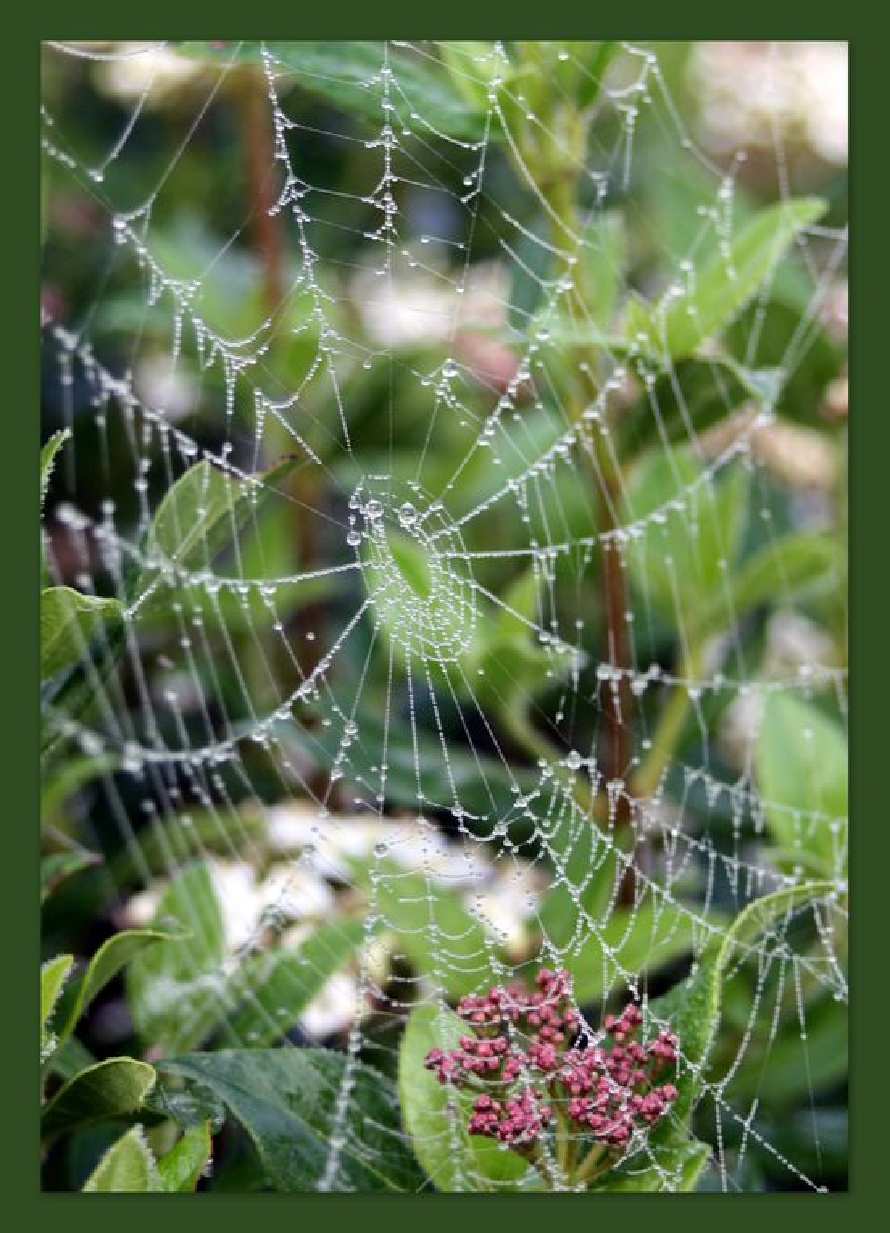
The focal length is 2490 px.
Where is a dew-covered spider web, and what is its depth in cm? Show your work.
Pixel: (461, 566)
Endpoints: (397, 42), (534, 1187)
Size in pixels = √((534 - 397)² + (1187 - 42)²) = 1153 px
Actual size ≈ 26.9 cm
Distance from the camera = focal length × actual size / size in pixels = 2490 × 26.9 / 1153 = 58.1 cm
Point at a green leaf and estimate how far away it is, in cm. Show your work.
Pixel: (363, 81)
Endpoints: (179, 45), (482, 113)
Size in pixels = √((482 - 179)² + (113 - 45)²) = 311 px
Actual size ≈ 6.5 cm
Distance from the camera = focal length × actual size / size in pixels = 2490 × 6.5 / 311 = 52.0 cm
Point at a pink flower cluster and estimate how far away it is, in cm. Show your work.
Pixel: (555, 1066)
Endpoints: (432, 1050), (674, 1088)
Size in pixels = √((674 - 432)² + (1088 - 1050)²) = 245 px
Actual size ≈ 4.7 cm
Distance from the camera = focal length × actual size / size in pixels = 2490 × 4.7 / 245 = 47.8 cm
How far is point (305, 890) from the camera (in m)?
0.559
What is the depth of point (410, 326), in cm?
62.9
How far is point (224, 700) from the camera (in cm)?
61.7
